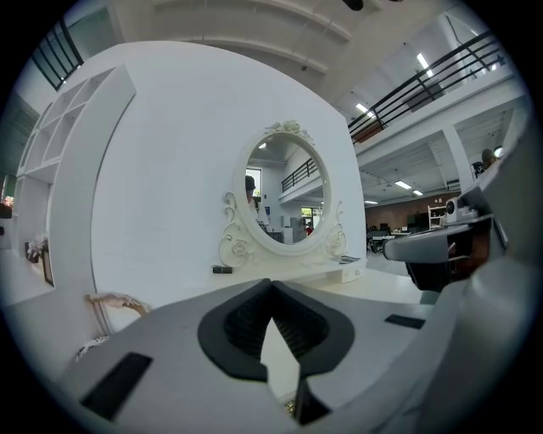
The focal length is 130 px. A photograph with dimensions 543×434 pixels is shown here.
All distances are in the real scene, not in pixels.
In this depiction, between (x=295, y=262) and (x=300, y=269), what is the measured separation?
2.59 inches

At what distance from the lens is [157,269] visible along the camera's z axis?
40.3 centimetres

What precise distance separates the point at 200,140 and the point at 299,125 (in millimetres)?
535

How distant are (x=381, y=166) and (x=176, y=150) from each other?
4.131 metres

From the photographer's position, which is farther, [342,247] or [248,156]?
[342,247]

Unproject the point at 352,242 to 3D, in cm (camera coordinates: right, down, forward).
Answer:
(50.0, 17.2, 69.3)

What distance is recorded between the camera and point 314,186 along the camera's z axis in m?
0.673

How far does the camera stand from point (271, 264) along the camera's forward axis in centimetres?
52.5

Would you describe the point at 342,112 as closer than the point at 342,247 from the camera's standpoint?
No

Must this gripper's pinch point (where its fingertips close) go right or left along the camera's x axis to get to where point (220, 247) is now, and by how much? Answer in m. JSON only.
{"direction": "left", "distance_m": 0.201}

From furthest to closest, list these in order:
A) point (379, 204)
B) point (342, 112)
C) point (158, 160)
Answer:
1. point (379, 204)
2. point (342, 112)
3. point (158, 160)

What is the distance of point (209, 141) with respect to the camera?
51.5 cm

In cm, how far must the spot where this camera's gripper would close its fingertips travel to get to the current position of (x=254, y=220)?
40.6

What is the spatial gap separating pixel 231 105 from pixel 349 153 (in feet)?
2.886

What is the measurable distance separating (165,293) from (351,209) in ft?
3.535

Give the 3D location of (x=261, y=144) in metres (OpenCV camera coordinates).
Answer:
(-0.042, -0.344, 0.579)

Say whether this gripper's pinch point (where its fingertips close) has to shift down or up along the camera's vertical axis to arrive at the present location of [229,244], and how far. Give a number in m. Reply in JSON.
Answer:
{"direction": "down", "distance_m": 0.063}

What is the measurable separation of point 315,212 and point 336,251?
0.239m

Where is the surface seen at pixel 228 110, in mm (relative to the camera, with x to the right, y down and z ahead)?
(-223, -558, 555)

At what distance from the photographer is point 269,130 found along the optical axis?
0.572 m

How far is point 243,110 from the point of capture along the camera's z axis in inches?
22.75

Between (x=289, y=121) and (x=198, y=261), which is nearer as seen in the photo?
(x=198, y=261)

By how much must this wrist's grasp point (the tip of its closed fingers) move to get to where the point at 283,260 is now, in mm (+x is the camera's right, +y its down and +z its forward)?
(51, 150, 433)

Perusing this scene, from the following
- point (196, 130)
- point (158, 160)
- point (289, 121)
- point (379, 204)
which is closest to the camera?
point (158, 160)

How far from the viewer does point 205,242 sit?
0.474 metres

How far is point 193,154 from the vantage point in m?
0.491

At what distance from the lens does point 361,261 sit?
0.542 meters
